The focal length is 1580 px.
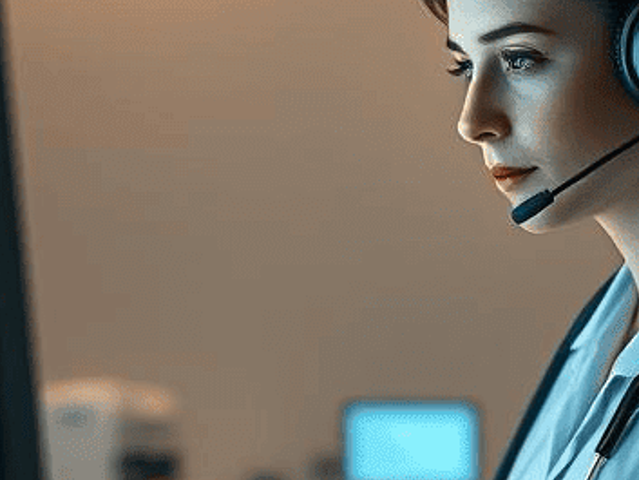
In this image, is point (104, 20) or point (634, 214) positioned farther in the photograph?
point (104, 20)

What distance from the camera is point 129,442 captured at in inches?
144

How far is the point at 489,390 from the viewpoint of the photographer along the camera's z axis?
13.8 ft

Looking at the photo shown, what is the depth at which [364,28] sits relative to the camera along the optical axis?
419cm

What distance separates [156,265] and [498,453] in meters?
1.03

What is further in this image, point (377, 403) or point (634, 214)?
point (377, 403)

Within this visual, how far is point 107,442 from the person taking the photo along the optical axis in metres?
3.53

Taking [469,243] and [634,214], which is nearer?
[634,214]

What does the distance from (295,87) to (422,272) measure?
23.4 inches

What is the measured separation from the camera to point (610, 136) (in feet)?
4.13

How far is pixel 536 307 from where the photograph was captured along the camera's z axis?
13.8 feet

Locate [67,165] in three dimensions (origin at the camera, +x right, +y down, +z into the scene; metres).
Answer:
(-0.66, -0.19, 4.17)

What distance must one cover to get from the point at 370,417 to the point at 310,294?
14.9 inches

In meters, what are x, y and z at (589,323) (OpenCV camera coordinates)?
(0.27, 0.08, 1.54)

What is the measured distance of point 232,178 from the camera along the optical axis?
4.18m

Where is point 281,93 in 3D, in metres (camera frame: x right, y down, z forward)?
(-0.10, -0.39, 4.18)

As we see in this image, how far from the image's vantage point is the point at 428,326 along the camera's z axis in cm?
419

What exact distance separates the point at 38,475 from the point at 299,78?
352cm

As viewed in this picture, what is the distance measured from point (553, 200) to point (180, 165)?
9.72 ft

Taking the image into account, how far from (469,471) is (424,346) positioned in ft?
1.25

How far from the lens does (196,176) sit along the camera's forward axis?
4.17 metres
